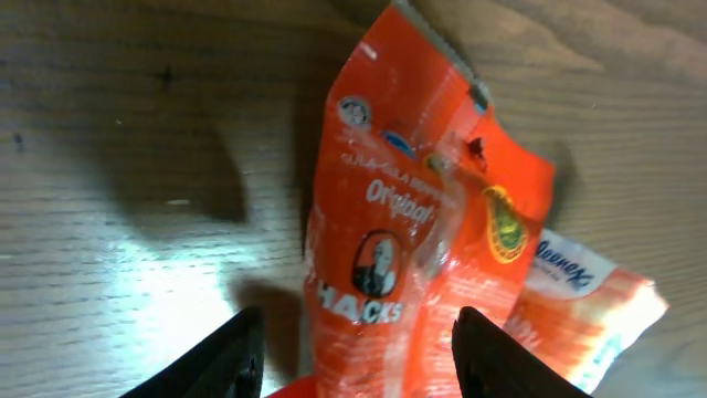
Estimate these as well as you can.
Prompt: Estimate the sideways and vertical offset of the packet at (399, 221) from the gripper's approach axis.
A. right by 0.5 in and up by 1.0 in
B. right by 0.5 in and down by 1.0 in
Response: A

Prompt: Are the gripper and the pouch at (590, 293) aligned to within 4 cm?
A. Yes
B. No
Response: B

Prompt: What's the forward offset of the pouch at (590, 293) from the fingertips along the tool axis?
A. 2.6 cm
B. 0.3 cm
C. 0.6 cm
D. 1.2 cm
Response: A

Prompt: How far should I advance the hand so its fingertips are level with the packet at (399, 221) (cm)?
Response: 1.1 cm

